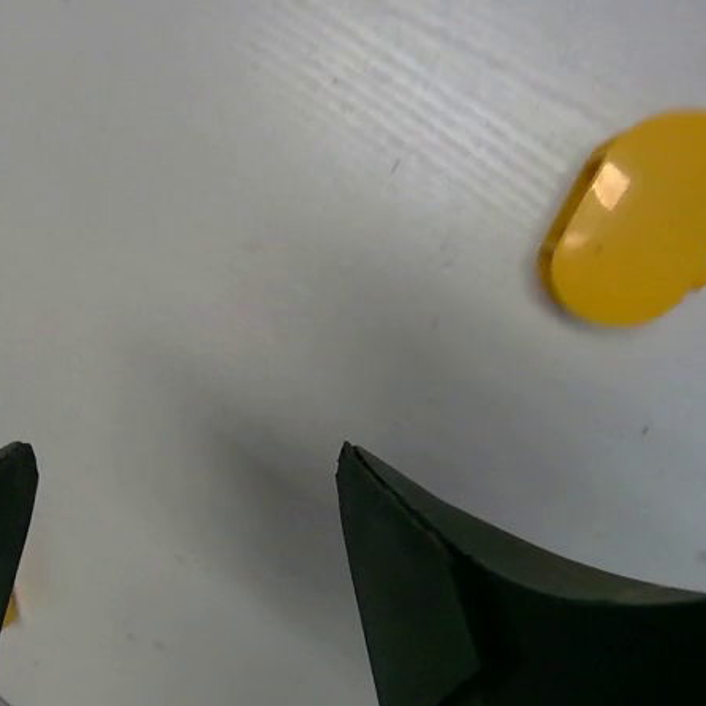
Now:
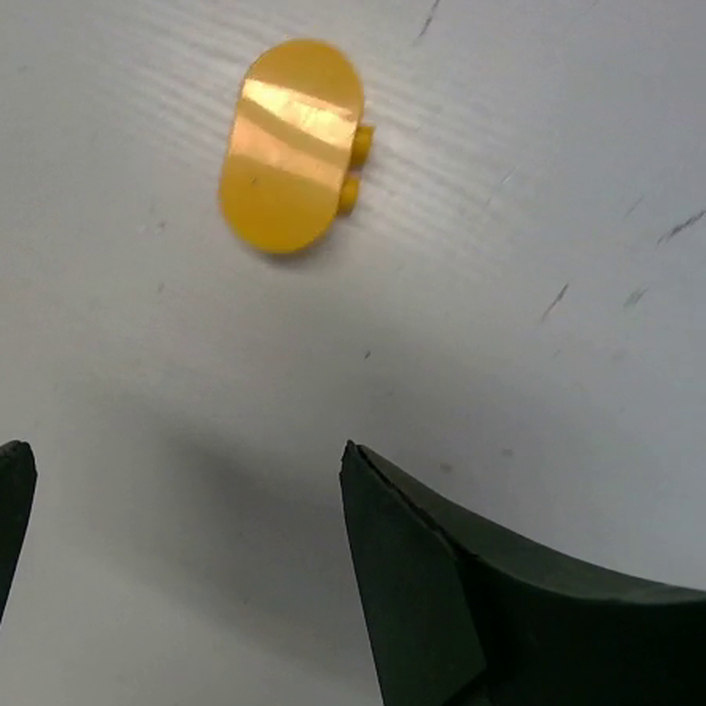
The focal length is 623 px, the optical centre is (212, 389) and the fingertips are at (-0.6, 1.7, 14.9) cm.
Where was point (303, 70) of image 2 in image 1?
[684, 141]
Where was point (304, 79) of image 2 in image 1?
[684, 151]
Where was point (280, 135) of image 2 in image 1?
[640, 206]
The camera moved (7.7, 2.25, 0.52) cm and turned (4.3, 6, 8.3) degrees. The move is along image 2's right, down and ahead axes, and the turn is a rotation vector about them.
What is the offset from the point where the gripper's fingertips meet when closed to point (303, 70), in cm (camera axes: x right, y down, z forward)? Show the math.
In image 1: (684, 141)
Lens distortion: small
Corrected for the turn = (684, 141) rotated by (-4.3, -6, -8.3) degrees = (545, 153)
Shift in x = 545 - 303 = 242 px
Pixels from centre = 545 - 212 = 333 px
Depth = (focal length * move right - pixels from centre * move ahead) / shift = (623 * 7.7 - 333 * 0.52) / 242 = (4797.1 - 173.16) / 242 = 4623.94 / 242 = 19.1 cm
Right of the camera = (x - centre x) * depth / focal length = (303 - 212) * 19.1 / 623 = 2.8 cm
Down from the camera = (y - centre y) * depth / focal length = (70 - 389) * 19.1 / 623 = -9.8 cm
From the fingertips = (right, down, depth) - fingertips = (2.8, -9.8, 19.1) - (-0.6, 1.7, 14.9) = (3.4, -11.5, 4.2) cm
Between the fingers? no
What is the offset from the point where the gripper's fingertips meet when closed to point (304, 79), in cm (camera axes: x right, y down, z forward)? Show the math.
In image 1: (684, 151)
Lens distortion: small
Corrected for the turn = (684, 151) rotated by (-4.3, -6, -8.3) degrees = (546, 162)
Shift in x = 546 - 304 = 242 px
Pixels from centre = 546 - 212 = 334 px
Depth = (focal length * move right - pixels from centre * move ahead) / shift = (623 * 7.7 - 334 * 0.52) / 242 = (4797.1 - 173.68) / 242 = 4623.42 / 242 = 19.1 cm
Right of the camera = (x - centre x) * depth / focal length = (304 - 212) * 19.1 / 623 = 2.8 cm
Down from the camera = (y - centre y) * depth / focal length = (79 - 389) * 19.1 / 623 = -9.5 cm
From the fingertips = (right, down, depth) - fingertips = (2.8, -9.5, 19.1) - (-0.6, 1.7, 14.9) = (3.4, -11.2, 4.2) cm
Between the fingers? no
